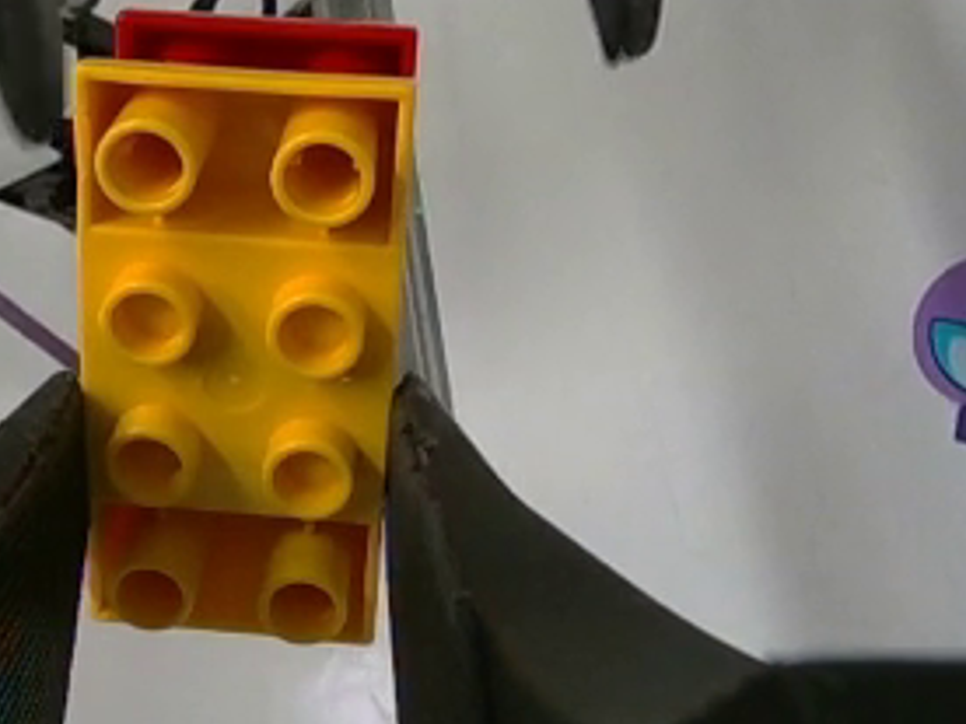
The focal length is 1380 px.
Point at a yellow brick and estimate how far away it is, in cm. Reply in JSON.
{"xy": [236, 306], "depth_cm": 13.2}
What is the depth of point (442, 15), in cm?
60.7
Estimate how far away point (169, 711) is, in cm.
64.5
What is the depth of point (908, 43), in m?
0.414
